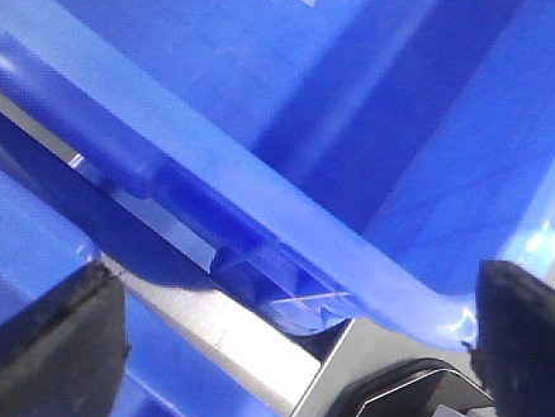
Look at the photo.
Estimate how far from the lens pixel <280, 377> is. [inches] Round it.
Roughly 12 in.
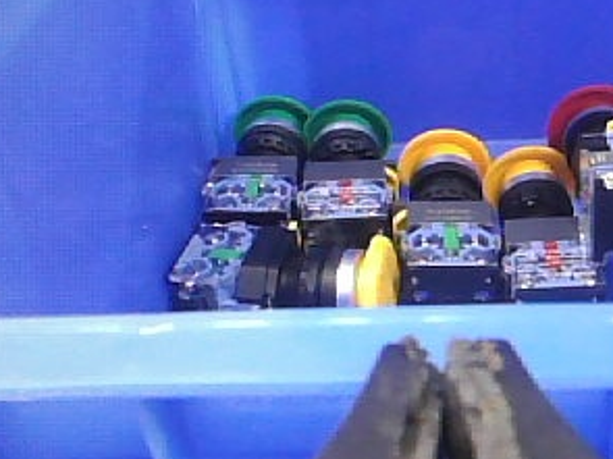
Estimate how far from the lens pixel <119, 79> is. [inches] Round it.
Roughly 13 in.
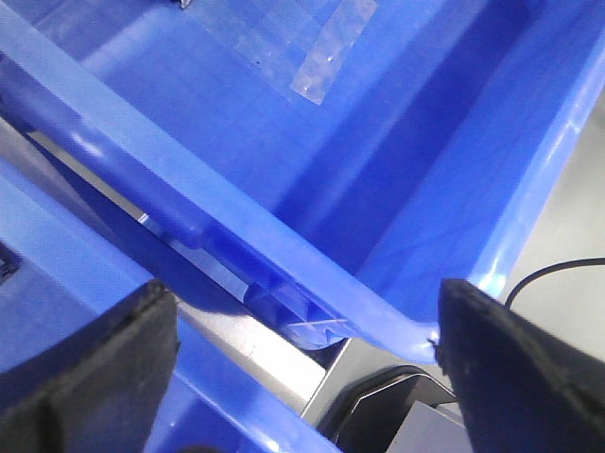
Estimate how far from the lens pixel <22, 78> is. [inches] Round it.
Roughly 7 in.
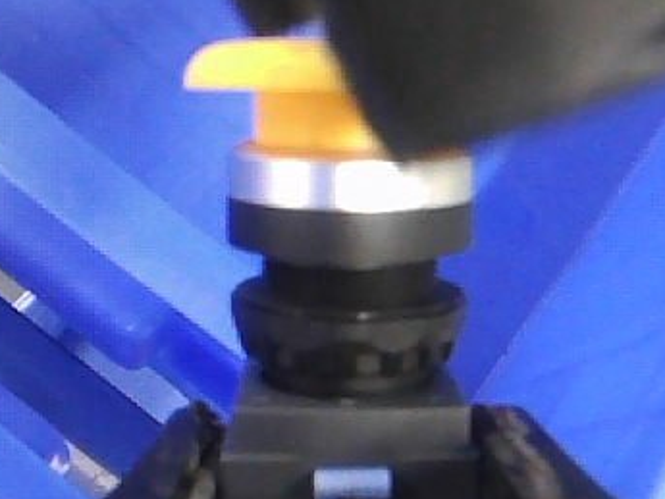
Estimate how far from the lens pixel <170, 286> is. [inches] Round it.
Roughly 7 in.
